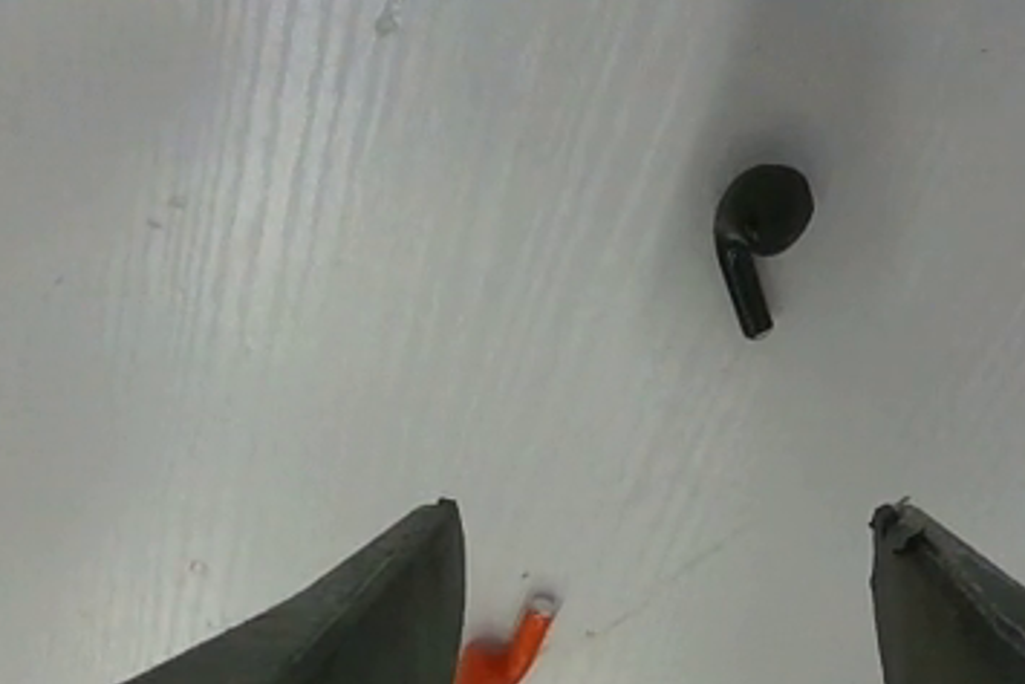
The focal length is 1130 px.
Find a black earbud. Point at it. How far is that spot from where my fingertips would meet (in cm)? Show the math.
Where the fingertips would meet: at (667, 527), depth: about 14.9 cm
Black earbud: at (769, 206), depth: about 19.4 cm
Ahead = object depth - fingertip depth = 19.4 - 14.9 = 4.5 cm
Right of the fingertips: about 1.7 cm
Down from the fingertips: about -5.0 cm
Distance = sqrt(ahead^2 + right^2 + down^2) = sqrt(4.5^2 + 1.7^2 + (-5.0)^2) = 6.9 cm
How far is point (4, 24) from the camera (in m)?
0.19
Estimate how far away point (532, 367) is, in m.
0.22
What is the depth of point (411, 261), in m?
0.21
